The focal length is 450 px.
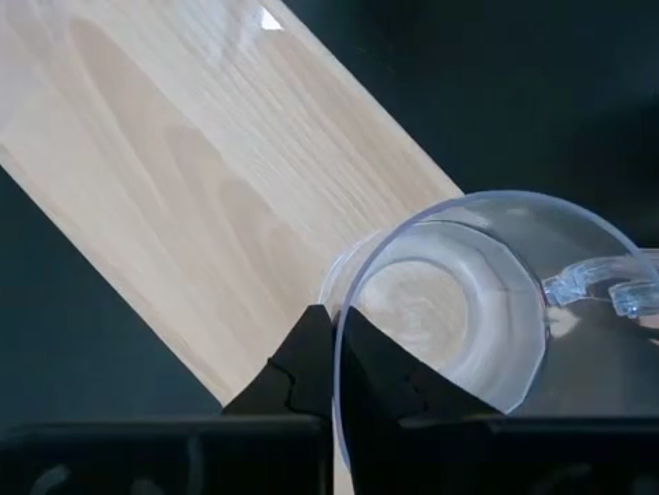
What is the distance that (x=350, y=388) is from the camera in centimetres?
8.4

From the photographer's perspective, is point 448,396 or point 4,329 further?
point 4,329

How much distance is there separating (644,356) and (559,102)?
0.866 feet

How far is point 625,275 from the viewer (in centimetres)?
13.2

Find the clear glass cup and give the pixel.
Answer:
(493, 310)

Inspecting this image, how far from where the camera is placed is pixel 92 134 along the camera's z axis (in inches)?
10.23

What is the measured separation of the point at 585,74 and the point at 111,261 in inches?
14.00

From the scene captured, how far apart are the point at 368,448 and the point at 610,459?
42 millimetres

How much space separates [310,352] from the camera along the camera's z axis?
7.8 cm

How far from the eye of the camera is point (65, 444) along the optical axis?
0.03m

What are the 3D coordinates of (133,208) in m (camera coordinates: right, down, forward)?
(-0.120, -0.024, 0.262)

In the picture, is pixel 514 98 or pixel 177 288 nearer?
pixel 177 288

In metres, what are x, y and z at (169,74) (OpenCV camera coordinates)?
(-0.098, -0.106, 0.266)

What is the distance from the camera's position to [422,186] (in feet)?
0.92

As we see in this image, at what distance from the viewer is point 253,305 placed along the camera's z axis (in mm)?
270

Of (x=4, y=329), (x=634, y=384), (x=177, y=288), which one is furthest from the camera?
(x=4, y=329)

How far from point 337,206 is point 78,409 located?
0.24 metres

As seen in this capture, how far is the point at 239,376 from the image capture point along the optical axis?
0.886 feet
